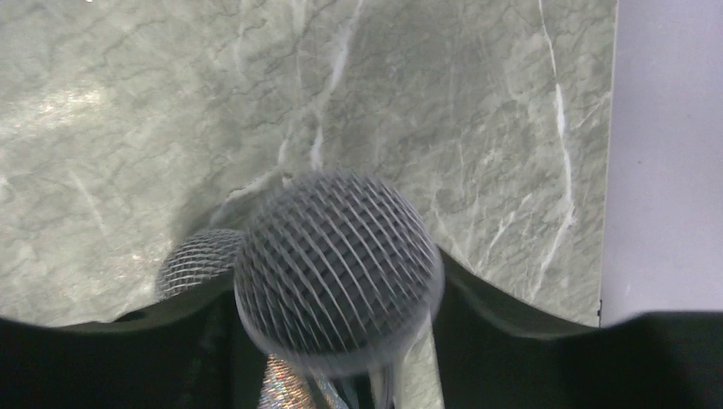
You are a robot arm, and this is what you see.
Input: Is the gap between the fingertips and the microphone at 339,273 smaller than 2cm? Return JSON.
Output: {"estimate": false}
